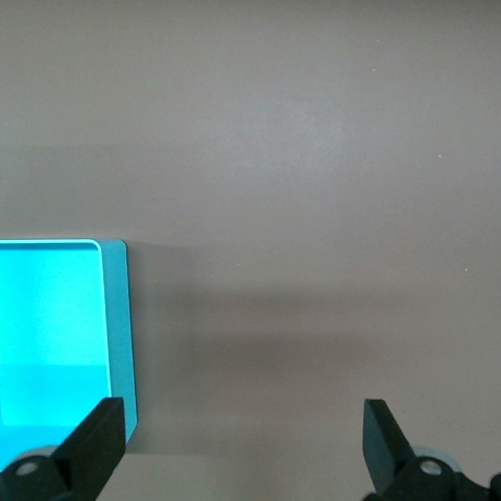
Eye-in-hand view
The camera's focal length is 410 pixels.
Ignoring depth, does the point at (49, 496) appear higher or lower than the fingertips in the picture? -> Lower.
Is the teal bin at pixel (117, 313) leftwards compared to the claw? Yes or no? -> Yes.
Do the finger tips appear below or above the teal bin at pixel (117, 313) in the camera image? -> Below.
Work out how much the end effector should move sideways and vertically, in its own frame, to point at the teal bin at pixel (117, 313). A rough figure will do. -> Left 8 inches, down 2 inches.
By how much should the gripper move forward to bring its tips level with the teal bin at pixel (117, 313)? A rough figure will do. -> Approximately 16 inches.
